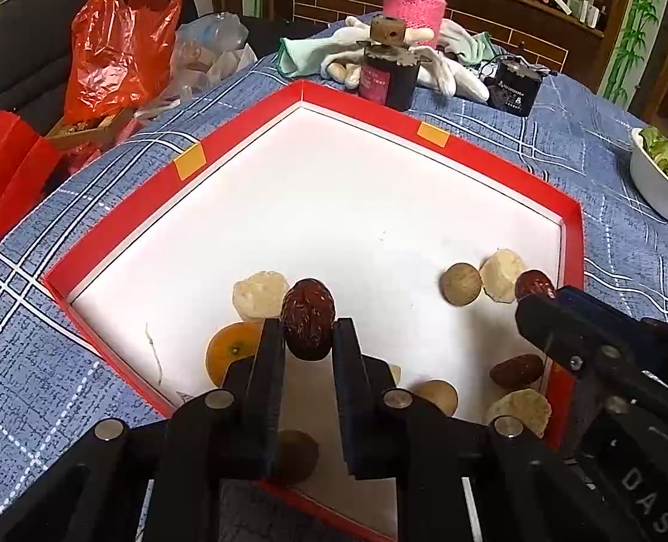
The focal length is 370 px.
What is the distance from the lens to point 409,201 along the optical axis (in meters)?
0.248

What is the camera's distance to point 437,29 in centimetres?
38.3

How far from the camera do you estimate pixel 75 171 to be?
59.6cm

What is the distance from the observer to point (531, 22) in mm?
806

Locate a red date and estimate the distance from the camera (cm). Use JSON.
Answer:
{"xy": [307, 326], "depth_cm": 12.1}

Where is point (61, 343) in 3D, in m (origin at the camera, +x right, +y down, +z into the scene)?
(-0.146, 0.044, 0.156)

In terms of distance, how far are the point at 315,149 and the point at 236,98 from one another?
0.106 m

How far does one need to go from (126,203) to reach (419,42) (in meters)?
0.334

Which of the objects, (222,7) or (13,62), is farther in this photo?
(222,7)

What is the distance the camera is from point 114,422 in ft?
0.222

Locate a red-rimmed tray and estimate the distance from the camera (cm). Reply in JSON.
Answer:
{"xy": [572, 225], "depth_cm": 23.9}

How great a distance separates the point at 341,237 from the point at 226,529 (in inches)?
6.73

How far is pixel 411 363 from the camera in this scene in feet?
0.585

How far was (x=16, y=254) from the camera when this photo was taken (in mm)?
171

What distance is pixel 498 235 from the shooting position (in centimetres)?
23.8

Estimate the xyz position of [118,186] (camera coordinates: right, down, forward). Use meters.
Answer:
(-0.147, -0.055, 0.215)

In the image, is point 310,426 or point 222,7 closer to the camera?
point 310,426

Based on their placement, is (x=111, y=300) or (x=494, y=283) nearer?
(x=111, y=300)

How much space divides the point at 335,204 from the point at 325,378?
11.6 cm
